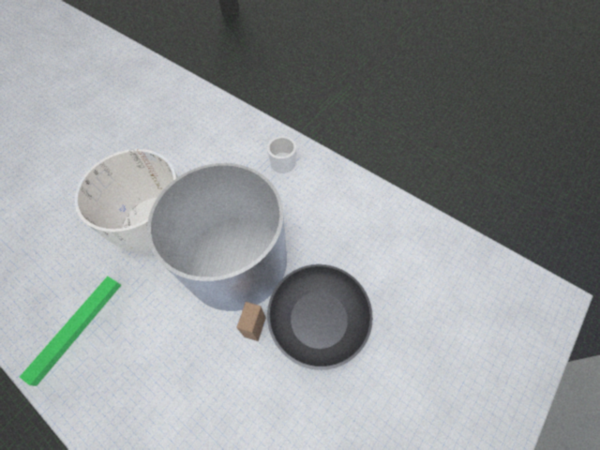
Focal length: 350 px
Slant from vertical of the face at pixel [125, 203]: 13 deg
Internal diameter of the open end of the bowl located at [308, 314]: 121 mm
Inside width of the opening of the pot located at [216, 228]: 141 mm
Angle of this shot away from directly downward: 29 deg
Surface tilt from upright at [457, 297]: 90 deg
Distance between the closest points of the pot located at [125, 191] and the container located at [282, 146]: 137 mm
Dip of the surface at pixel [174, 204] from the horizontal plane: 89 deg
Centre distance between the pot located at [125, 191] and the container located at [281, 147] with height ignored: 220 mm
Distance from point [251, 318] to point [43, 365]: 261 mm
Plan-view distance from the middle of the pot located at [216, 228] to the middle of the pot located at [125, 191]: 139 mm
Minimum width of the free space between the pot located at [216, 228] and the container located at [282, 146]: 89 mm
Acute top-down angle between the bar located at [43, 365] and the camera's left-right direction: 60 deg
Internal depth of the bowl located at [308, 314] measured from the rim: 29 mm
